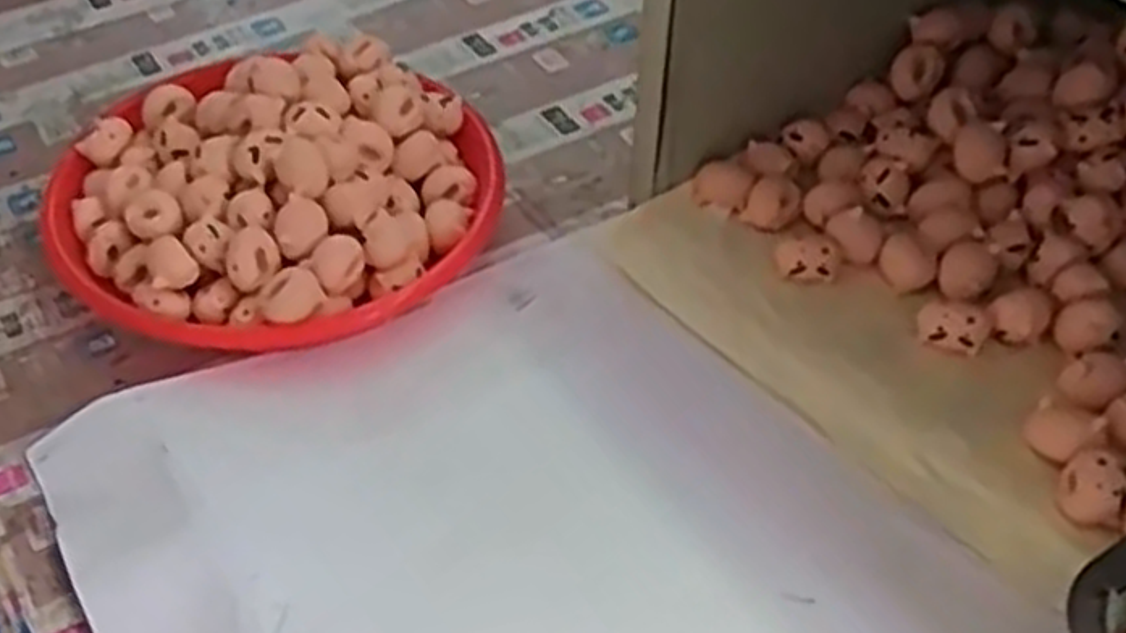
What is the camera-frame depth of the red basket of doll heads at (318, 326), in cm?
59.4
